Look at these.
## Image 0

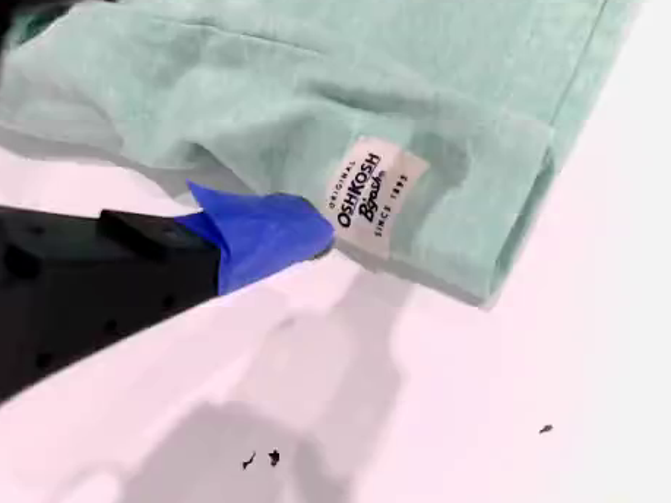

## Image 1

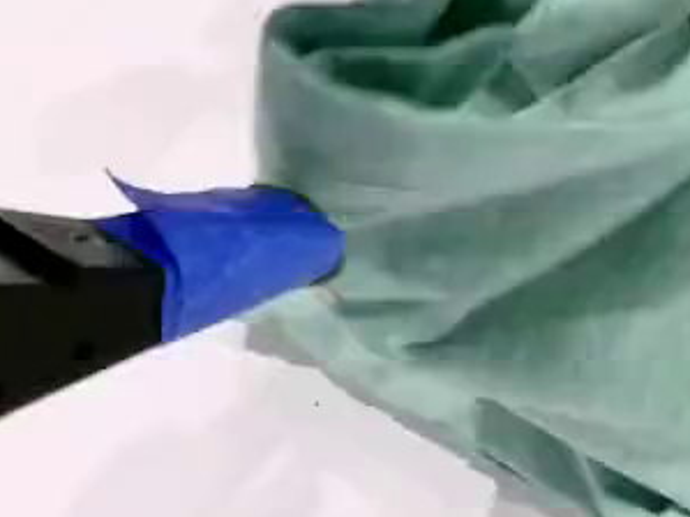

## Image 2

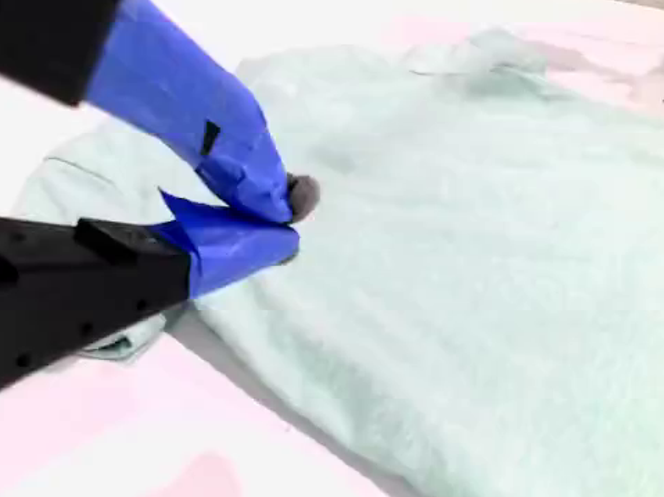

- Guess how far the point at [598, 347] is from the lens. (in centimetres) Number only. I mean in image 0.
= 12.1
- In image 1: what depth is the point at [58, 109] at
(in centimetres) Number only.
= 27.6
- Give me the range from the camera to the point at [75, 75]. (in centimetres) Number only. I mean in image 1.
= 27.4
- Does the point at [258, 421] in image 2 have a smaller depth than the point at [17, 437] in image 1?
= yes
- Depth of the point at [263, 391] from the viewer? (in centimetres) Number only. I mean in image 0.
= 14.8
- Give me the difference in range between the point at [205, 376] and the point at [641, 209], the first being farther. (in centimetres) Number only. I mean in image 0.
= 3.0
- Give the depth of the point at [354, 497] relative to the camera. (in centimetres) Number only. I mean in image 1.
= 20.0
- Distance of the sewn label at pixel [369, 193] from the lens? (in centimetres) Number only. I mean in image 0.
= 13.9
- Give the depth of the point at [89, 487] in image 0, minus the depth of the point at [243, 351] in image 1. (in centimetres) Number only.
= -6.7
